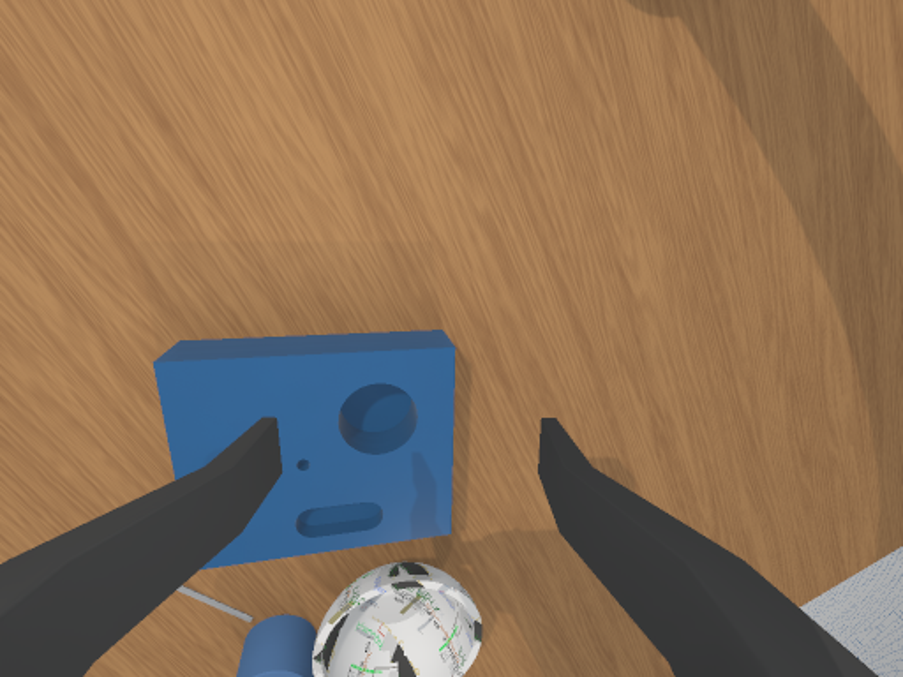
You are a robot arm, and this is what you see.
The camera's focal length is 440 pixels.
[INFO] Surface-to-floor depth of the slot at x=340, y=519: 10 mm
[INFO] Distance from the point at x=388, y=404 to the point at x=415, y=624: 163 mm
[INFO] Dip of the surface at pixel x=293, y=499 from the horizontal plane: 0 degrees
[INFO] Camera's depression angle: 69 degrees
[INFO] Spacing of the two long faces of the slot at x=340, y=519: 18 mm
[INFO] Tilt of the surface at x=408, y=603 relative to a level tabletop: 0 degrees
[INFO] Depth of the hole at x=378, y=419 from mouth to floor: 24 mm
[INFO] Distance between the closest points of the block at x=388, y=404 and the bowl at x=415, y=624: 19 mm
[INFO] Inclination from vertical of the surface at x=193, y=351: 0 degrees
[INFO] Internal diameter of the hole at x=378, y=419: 40 mm
